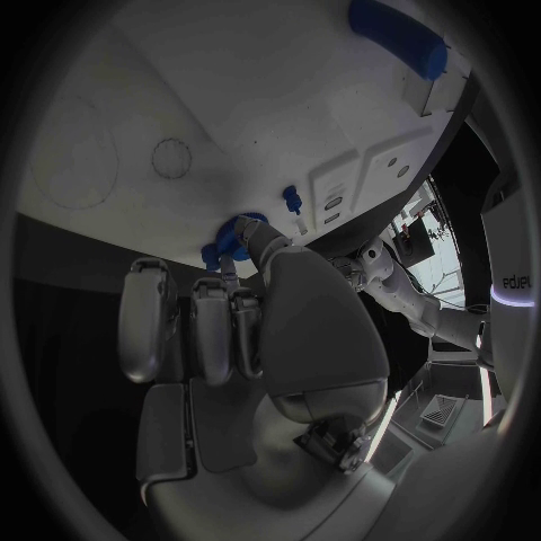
Q: Is the point at <335, 203> nearer to the camera than the point at <327, 163>, or the other way round?
Options: the point at <327, 163> | the point at <335, 203>
A: the point at <327, 163>
Q: Could you figure out which of the point at <157, 215> and the point at <255, 107> is farther away?
Options: the point at <157, 215> | the point at <255, 107>
A: the point at <157, 215>
Q: At what distance from the camera does the point at <357, 151> appear?
Options: 14.5 inches | 6.6 inches | 4.4 inches | 9.8 inches
A: 4.4 inches
